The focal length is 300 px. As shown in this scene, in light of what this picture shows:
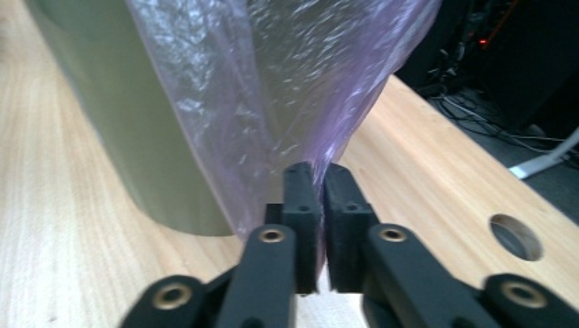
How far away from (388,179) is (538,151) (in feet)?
5.798

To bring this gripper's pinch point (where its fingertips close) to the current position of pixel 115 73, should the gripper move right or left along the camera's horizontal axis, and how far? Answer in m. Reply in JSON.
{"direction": "left", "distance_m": 0.083}

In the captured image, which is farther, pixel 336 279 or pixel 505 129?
pixel 505 129

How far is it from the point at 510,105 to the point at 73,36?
6.146 feet

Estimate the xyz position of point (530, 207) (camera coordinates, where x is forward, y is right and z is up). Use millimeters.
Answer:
(312, 256, -46)

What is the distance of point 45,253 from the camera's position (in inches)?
7.45

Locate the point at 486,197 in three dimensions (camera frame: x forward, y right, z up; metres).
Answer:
(0.308, 0.207, -0.035)

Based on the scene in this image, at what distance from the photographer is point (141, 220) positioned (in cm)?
21.7

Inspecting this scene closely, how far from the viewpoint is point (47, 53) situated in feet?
1.076

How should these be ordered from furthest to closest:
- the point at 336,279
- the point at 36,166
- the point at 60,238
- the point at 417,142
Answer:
the point at 417,142 → the point at 36,166 → the point at 60,238 → the point at 336,279

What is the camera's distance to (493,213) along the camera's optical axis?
0.964ft

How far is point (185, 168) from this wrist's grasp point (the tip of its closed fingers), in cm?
8.7

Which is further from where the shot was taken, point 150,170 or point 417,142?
point 417,142

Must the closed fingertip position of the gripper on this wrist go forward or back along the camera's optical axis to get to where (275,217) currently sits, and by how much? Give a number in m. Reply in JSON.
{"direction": "back", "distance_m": 0.028}

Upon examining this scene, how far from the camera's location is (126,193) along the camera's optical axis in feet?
0.752

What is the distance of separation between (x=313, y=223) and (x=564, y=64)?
1697mm

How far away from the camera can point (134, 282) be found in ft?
0.618

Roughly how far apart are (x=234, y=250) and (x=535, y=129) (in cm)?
203.3

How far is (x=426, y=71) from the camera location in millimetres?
1485

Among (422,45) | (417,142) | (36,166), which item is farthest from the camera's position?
(422,45)

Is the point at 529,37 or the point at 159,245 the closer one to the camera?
the point at 159,245

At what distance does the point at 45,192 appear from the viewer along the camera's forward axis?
21.7 centimetres

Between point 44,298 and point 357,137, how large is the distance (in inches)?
11.55

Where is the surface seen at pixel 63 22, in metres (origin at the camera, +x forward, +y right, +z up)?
(0.115, -0.088, 0.055)

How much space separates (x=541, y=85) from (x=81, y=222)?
5.800ft

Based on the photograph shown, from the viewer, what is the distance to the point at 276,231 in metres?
0.069

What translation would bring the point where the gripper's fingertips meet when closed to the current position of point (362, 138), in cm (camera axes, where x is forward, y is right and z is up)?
(22.2, 7.4, 3.5)
